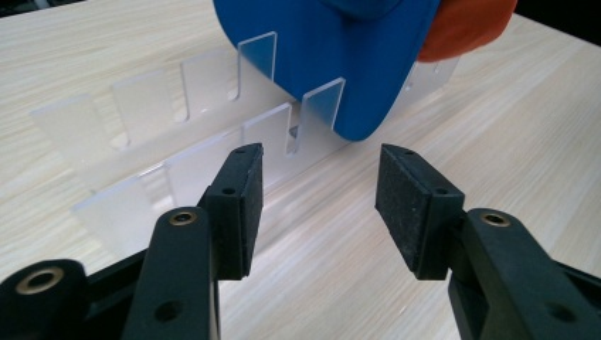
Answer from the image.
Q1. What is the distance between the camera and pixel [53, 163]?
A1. That's 20.8 centimeters.

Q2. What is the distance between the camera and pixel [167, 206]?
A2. That's 14.4 centimeters.

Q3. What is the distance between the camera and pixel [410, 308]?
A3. That's 16.4 centimeters.

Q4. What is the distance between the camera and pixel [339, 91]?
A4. That's 17.8 centimeters.

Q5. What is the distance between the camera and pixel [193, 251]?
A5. That's 6.2 centimeters.

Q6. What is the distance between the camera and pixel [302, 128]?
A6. That's 17.8 centimeters.

